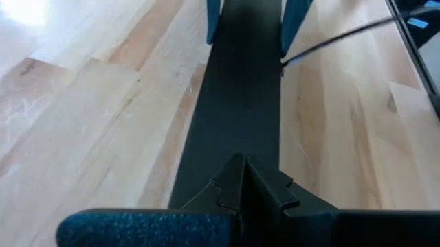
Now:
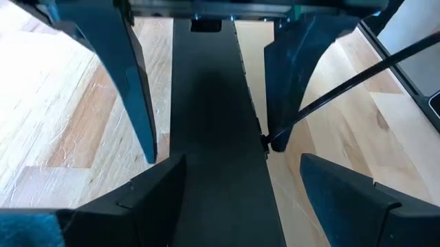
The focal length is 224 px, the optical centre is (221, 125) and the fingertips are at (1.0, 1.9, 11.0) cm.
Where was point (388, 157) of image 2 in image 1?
[388, 132]
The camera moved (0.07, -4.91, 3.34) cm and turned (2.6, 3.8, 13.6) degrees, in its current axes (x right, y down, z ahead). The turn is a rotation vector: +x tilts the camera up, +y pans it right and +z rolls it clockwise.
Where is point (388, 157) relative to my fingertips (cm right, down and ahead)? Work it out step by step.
Match in image 1: (388, 132)
Lens distortion: small
With the camera's turn undone = (388, 132) rotated by (-2.6, -3.8, -13.6) degrees = (364, 106)
Shift in y = 106 - 157 = -51 px
Pixels from centre = 106 - 125 = -19 px
Depth = (focal length · move down - pixels from centre · move ahead) / shift = (224 · (-4.91) - (-19) · 3.34) / (-51) = (-1099.84 - (-63.46)) / (-51) = -1036.38 / (-51) = 20.3 cm
Right of the camera ≈ 15.3 cm
Down from the camera ≈ 3.0 cm
Offset = (right, down, depth) - fingertips = (15.3, 3.0, 20.3) - (1.0, 1.9, 11.0) = (14.3, 1.1, 9.3) cm
Between the fingers? no
